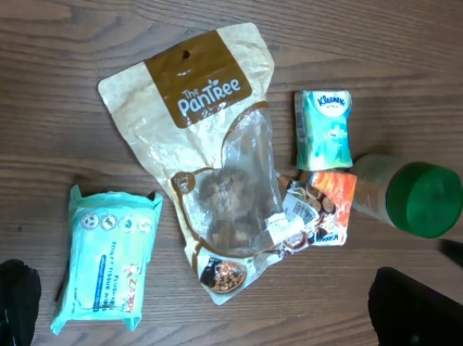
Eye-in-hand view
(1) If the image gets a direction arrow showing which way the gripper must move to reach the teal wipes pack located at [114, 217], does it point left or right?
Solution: left
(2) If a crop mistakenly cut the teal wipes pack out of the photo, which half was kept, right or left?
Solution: right
